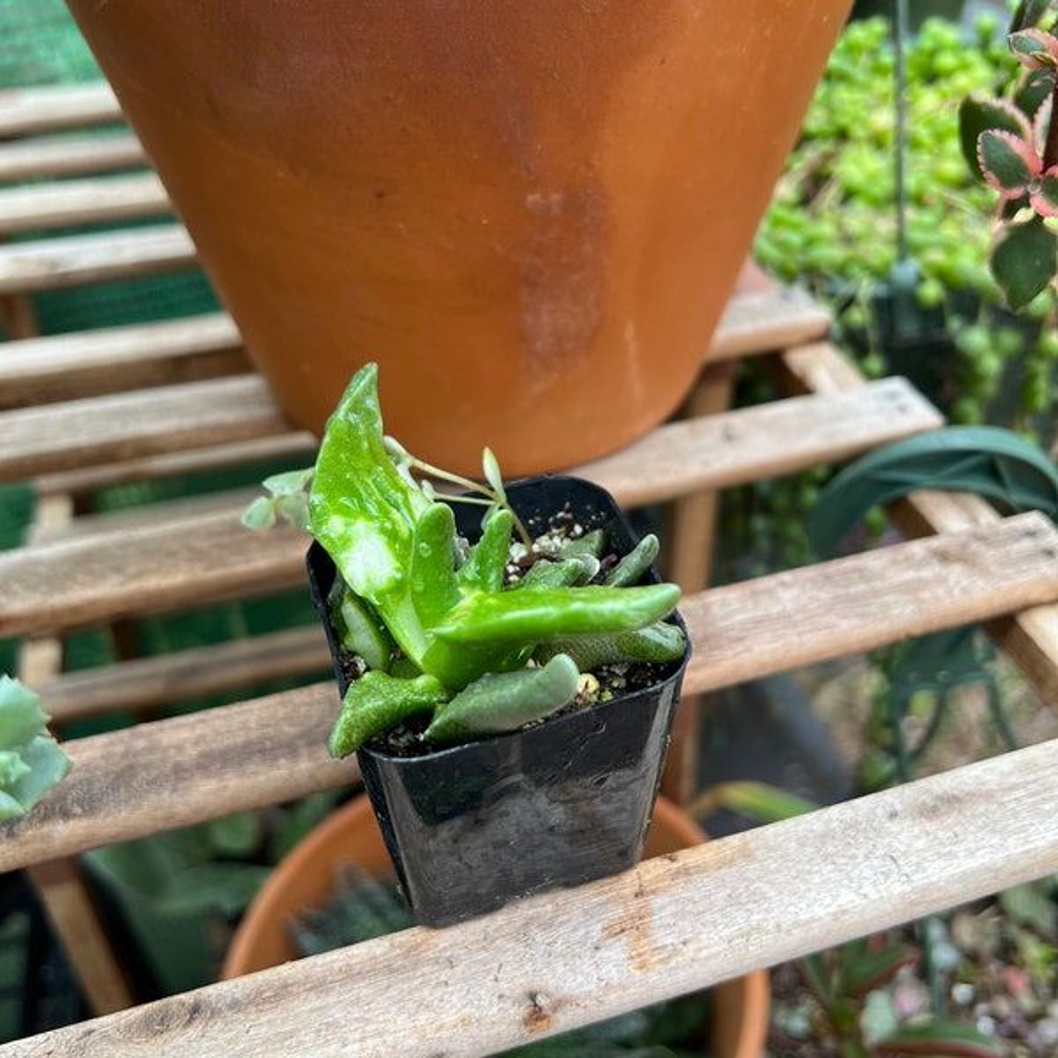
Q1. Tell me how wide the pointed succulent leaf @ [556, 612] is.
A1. 0.8 centimeters

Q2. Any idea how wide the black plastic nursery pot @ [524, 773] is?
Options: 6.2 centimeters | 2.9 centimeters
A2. 6.2 centimeters

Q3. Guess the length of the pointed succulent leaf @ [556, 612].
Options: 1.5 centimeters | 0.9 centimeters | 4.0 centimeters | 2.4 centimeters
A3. 4.0 centimeters

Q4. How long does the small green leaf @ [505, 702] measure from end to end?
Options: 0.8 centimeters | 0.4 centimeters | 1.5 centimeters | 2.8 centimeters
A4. 2.8 centimeters

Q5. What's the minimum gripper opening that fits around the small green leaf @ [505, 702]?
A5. 1.0 centimeters

